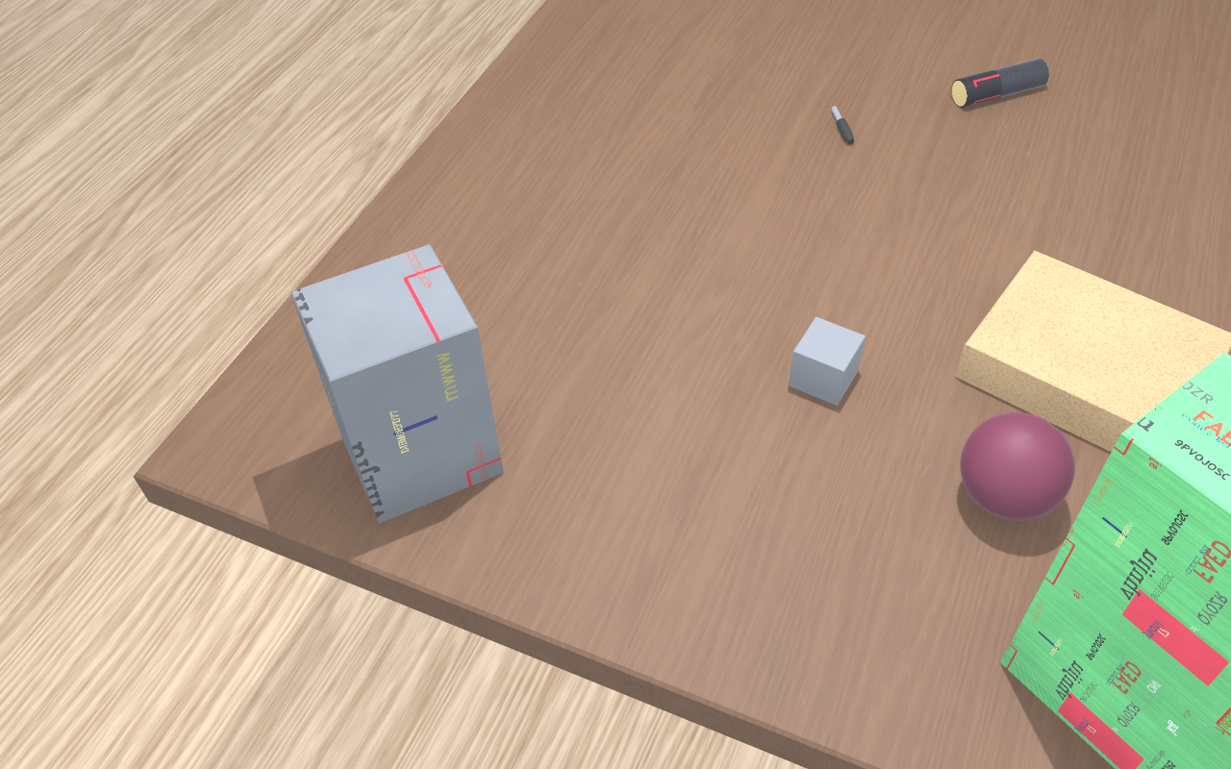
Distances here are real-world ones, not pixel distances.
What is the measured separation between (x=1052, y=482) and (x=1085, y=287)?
16.2 centimetres

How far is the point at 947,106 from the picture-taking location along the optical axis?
830mm

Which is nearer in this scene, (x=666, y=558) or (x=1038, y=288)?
(x=666, y=558)

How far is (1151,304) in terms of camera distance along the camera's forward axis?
653 mm

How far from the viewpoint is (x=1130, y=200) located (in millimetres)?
757

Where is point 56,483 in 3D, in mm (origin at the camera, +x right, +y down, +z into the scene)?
(-795, 140, 1579)

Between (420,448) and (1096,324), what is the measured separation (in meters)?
0.392

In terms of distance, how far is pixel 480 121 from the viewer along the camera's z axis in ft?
2.733

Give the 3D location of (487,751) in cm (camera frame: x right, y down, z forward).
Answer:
(-15.1, 43.3, 131.1)

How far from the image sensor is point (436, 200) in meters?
0.776

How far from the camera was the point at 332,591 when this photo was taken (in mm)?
1454

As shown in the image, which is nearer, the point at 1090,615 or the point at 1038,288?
the point at 1090,615

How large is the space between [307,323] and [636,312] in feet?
0.762

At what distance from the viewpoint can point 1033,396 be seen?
24.85 inches

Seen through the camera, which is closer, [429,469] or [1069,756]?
[1069,756]

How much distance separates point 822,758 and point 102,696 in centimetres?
113.4

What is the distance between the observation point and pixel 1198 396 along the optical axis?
411mm

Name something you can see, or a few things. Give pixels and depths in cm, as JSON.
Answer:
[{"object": "box", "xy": [403, 380], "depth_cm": 53.4}]
